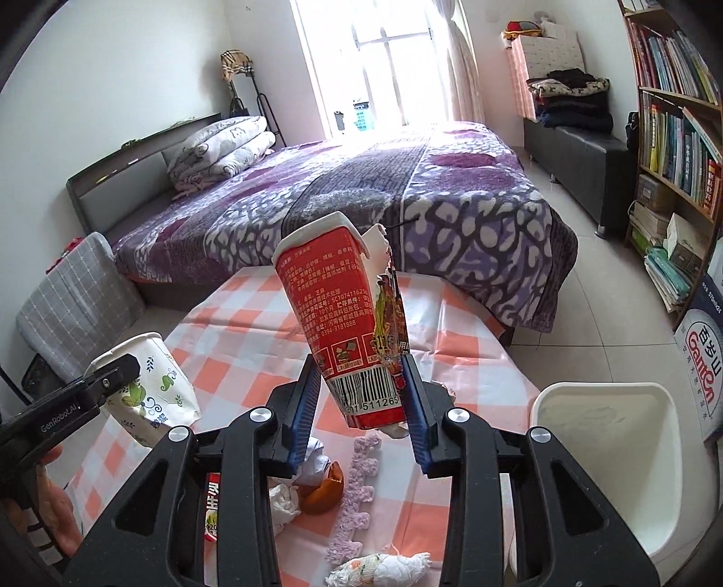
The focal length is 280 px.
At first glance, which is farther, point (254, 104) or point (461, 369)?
point (254, 104)

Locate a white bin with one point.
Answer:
(601, 389)

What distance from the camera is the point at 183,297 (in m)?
0.908

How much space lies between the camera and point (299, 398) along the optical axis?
90mm

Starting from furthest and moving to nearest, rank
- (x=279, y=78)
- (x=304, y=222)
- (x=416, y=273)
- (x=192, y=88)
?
(x=279, y=78) → (x=192, y=88) → (x=304, y=222) → (x=416, y=273)

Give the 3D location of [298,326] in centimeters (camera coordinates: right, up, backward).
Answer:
(-9.1, -4.5, -39.4)

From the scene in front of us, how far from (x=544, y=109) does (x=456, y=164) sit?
118.5 cm

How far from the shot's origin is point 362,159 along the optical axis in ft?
2.629

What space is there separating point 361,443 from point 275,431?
0.198 meters

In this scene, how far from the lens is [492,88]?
157.3cm

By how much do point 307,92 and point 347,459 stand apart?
2.746 metres

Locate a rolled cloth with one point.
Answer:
(384, 567)

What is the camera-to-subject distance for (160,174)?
55.33 inches

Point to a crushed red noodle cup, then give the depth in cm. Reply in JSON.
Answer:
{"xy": [335, 289], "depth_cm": 11.1}

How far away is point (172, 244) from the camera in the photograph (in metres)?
0.746

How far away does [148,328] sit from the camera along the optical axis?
0.995m

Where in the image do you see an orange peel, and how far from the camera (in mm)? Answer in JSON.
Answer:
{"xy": [323, 490], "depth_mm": 199}

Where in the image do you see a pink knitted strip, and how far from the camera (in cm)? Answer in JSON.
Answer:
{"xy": [357, 492], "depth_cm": 20.4}

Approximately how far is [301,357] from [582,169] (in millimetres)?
1315

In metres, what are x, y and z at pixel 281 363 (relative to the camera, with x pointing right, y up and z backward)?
(-0.107, -0.091, -0.354)

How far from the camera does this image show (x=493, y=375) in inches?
11.09

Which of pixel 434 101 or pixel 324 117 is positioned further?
pixel 324 117
